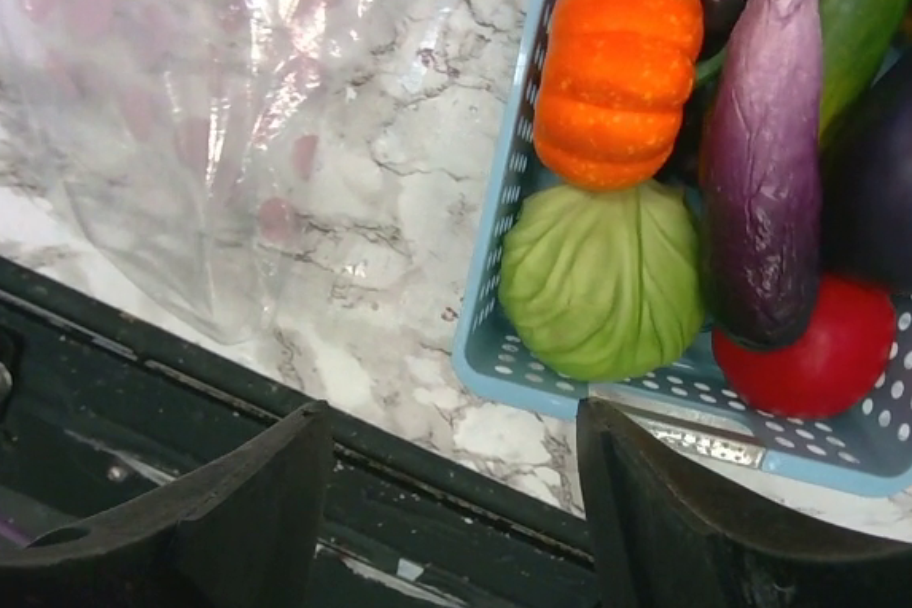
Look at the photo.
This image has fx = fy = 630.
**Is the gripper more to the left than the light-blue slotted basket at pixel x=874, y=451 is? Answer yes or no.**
Yes

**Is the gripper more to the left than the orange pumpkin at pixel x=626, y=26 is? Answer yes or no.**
Yes

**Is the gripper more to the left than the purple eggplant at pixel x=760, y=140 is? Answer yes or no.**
Yes

